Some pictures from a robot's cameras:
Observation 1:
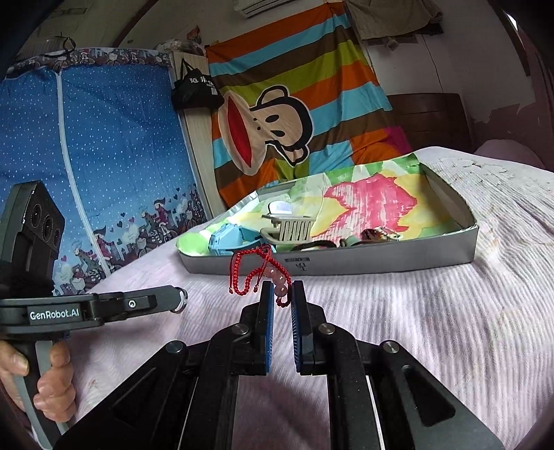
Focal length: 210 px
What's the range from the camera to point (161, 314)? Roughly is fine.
approximately 20 centimetres
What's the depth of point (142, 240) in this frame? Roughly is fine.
approximately 85 centimetres
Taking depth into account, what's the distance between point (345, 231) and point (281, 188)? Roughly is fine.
approximately 22 centimetres
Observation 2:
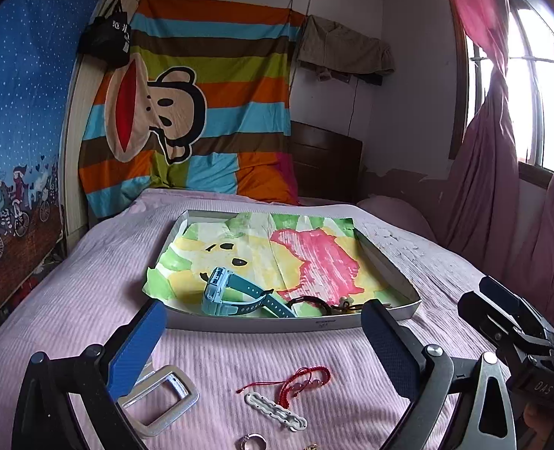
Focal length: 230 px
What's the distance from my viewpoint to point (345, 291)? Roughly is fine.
approximately 32 centimetres
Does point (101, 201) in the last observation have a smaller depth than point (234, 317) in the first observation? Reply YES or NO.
NO
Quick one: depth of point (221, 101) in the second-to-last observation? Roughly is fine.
approximately 127 centimetres
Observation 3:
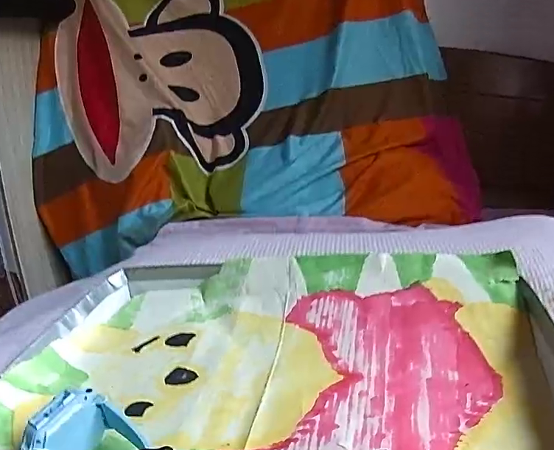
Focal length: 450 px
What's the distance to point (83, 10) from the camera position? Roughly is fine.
approximately 130 centimetres
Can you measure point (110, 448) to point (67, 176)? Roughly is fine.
approximately 123 centimetres
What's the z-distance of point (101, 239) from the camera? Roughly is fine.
approximately 127 centimetres
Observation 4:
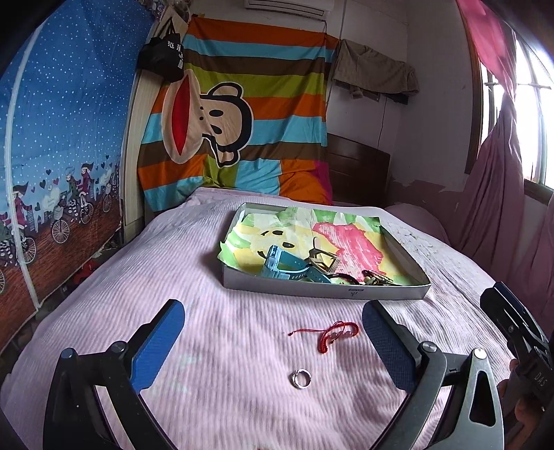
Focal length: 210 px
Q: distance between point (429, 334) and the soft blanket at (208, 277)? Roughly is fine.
approximately 32 centimetres
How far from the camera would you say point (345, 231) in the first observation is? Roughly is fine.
approximately 25 centimetres
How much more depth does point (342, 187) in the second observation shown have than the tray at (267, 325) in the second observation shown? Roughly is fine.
approximately 157 centimetres
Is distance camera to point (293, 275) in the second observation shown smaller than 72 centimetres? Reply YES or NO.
YES
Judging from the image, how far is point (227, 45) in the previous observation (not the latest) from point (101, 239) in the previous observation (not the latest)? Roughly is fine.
approximately 75 centimetres
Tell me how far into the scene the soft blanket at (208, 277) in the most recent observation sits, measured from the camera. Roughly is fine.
approximately 26 centimetres
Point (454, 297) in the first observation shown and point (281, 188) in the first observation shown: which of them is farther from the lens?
point (281, 188) in the first observation shown
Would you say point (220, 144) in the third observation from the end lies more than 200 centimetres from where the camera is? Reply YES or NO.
NO
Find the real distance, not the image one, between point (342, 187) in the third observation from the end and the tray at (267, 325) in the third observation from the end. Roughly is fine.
approximately 170 centimetres
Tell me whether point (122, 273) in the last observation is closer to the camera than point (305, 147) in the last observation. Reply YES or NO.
YES
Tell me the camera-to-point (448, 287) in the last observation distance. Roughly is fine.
approximately 32 centimetres
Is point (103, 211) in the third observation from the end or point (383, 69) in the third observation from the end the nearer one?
point (103, 211) in the third observation from the end
